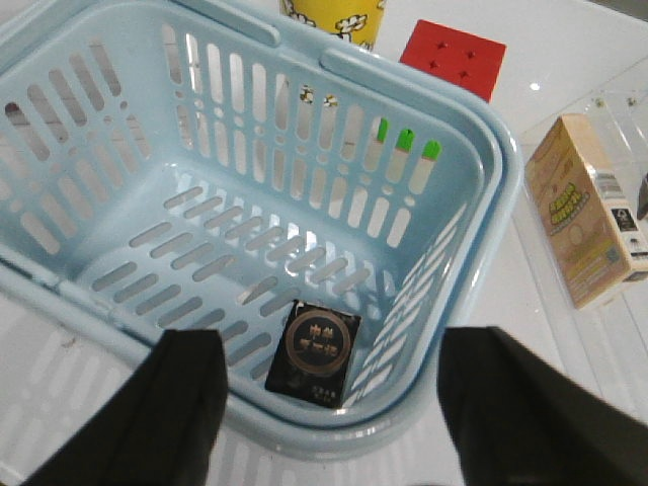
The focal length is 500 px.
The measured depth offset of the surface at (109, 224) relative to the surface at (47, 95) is 4.3in.
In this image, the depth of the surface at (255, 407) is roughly 8.2in.
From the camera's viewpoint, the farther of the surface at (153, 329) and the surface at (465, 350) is the surface at (153, 329).
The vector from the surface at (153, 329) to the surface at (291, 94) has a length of 7.8in.
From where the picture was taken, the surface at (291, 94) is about 13.8in away.
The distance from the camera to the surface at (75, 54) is 13.5in.
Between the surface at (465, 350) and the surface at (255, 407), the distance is 5.1in.
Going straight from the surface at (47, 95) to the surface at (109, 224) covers 5.4in.
